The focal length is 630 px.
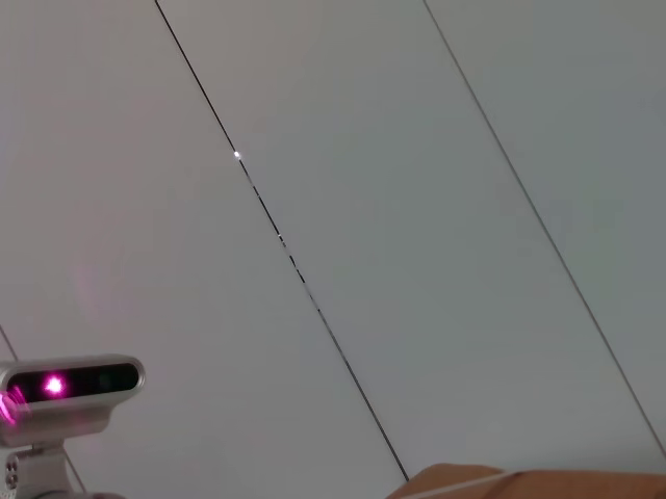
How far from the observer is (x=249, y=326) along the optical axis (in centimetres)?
65.3

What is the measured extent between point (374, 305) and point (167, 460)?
272 millimetres

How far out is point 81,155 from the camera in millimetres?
639

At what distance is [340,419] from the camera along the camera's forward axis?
0.66m

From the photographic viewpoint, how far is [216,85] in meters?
0.64

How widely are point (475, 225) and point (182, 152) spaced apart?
30.5cm

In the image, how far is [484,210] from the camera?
64.2 centimetres

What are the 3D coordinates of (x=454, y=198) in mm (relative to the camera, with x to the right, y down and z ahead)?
(116, -54, 641)

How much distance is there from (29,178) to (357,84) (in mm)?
344

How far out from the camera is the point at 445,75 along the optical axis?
2.044ft

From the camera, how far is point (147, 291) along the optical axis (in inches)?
25.61

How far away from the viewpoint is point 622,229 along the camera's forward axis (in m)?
0.61

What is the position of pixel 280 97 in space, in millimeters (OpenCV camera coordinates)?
(-60, -155, 634)

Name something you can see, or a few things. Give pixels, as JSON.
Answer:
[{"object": "pink light", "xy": [58, 386]}]

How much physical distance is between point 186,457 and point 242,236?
0.791ft
